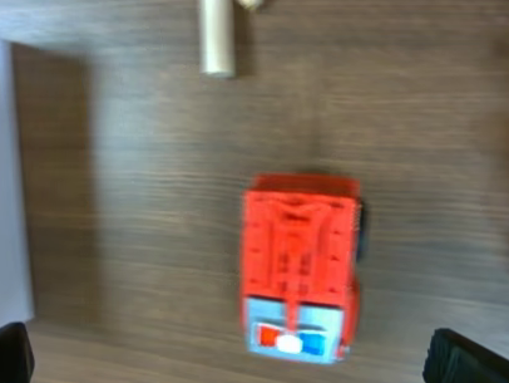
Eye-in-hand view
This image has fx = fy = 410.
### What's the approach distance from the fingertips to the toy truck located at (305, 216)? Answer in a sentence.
Projected onto the approach axis, the distance from the fingertips to the toy truck located at (305, 216) comes to 73 mm.

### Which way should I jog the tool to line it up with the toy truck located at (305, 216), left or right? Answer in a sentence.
Compared with the jaws, the toy truck located at (305, 216) is off to the right.

